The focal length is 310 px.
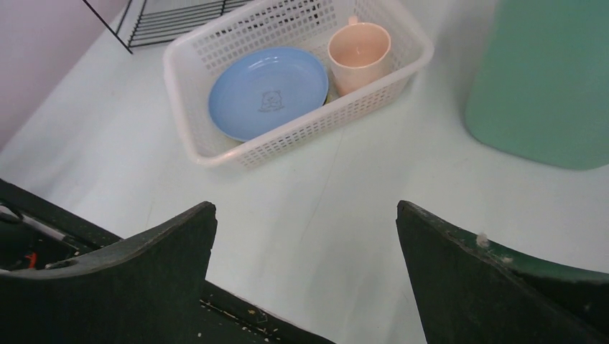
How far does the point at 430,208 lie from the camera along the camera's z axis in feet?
1.332

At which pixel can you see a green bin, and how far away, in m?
[546,78], 0.283 m

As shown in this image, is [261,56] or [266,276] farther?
[261,56]

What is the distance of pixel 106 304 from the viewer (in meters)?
0.068

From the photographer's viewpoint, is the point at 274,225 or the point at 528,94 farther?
the point at 274,225

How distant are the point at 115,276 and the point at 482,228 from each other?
1.346 feet

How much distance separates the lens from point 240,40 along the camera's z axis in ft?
1.730

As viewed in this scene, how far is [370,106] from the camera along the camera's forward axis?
46.0 cm

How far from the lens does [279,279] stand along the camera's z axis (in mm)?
407

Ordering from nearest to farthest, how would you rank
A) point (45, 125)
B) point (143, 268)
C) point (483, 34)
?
point (143, 268)
point (483, 34)
point (45, 125)

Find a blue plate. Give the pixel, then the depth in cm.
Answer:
(267,89), 52.3 cm

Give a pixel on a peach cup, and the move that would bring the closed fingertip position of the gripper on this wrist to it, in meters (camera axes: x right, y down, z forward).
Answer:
[359,46], offset (0.080, -0.210, 0.320)

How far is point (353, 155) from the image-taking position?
0.462 meters

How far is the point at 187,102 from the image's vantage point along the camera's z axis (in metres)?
0.450

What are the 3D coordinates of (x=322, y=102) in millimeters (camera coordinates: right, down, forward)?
(22, -105, 460)

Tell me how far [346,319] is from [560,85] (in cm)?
32.9

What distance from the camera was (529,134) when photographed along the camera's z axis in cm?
35.7

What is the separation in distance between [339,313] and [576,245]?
0.287 metres

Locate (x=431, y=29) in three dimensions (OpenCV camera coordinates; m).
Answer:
(0.217, -0.252, 0.534)

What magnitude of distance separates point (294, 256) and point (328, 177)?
12.4cm
